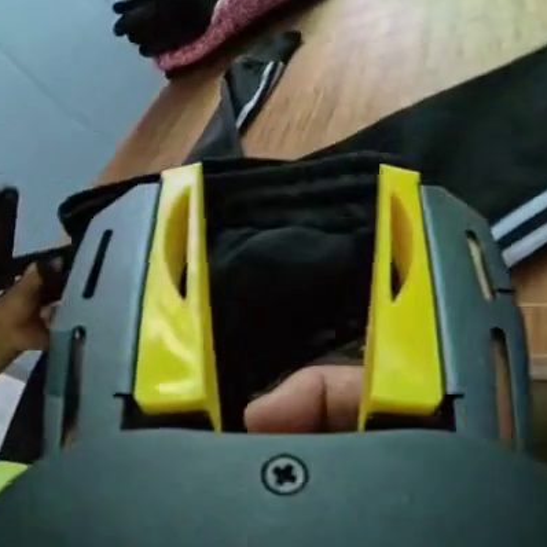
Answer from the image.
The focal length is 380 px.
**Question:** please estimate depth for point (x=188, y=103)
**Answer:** 85.3 cm, roughly.

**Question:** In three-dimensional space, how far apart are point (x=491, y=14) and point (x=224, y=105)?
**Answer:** The distance is about 46.8 cm.

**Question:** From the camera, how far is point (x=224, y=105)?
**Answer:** 64.7 cm.

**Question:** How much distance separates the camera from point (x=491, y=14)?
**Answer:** It's roughly 34.8 cm from the lens.

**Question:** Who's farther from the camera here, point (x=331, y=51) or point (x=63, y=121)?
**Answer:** Point (x=63, y=121) is farther.

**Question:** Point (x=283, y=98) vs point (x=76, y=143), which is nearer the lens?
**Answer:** Looks like point (x=283, y=98).

